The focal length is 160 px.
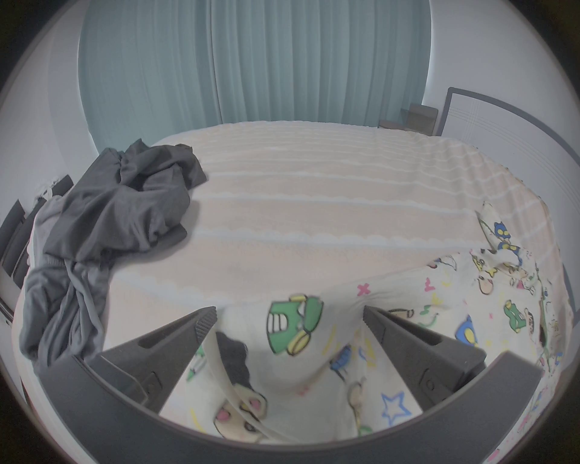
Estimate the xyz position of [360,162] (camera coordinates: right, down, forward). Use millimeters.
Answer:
(162, -158, 319)

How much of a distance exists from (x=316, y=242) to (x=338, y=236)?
2.5 cm

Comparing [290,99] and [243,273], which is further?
[290,99]

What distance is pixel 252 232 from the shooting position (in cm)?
16.8

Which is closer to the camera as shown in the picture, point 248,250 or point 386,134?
point 248,250

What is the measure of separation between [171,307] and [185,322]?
0.227ft

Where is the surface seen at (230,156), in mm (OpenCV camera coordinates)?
(-148, -194, 361)

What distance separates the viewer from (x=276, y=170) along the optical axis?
0.28m

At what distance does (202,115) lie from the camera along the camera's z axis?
38.25 inches

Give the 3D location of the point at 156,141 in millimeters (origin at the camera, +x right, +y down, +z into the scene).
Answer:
(-1239, -849, 1055)

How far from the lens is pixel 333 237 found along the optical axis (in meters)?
0.16

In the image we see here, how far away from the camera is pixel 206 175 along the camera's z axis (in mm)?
285

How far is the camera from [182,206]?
0.574 feet

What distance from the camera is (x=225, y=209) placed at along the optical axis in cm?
20.0

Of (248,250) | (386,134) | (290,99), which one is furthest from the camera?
(290,99)

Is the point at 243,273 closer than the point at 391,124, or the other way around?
the point at 243,273

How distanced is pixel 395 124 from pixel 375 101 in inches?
10.14

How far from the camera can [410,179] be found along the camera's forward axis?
0.27 meters

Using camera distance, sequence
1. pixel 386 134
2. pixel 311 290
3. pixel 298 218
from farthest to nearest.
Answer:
pixel 386 134
pixel 298 218
pixel 311 290

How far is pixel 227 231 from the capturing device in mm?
170

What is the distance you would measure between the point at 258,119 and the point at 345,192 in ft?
4.03

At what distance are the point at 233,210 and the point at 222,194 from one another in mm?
52

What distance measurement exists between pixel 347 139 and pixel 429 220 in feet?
1.45
